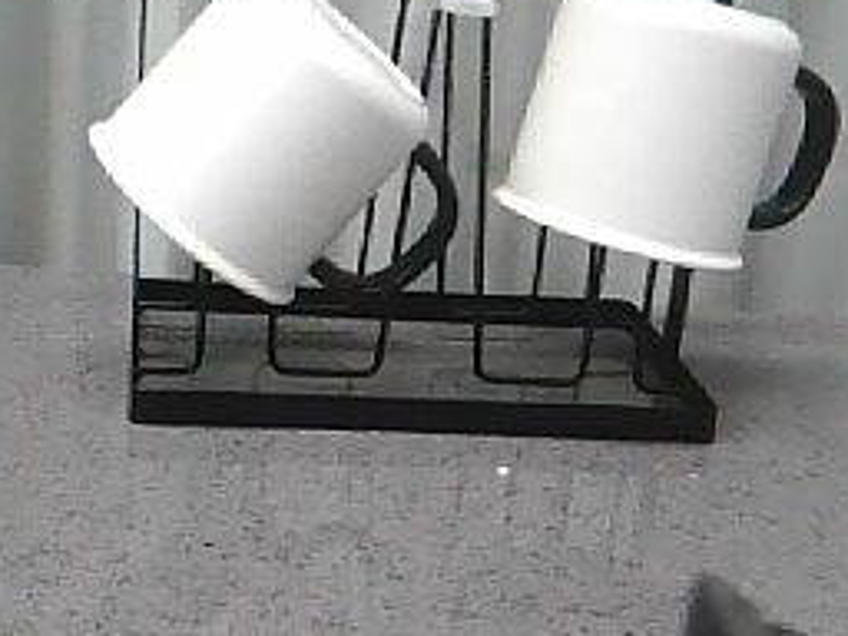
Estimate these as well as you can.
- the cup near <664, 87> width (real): 9 cm
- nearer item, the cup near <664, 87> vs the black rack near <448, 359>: the cup
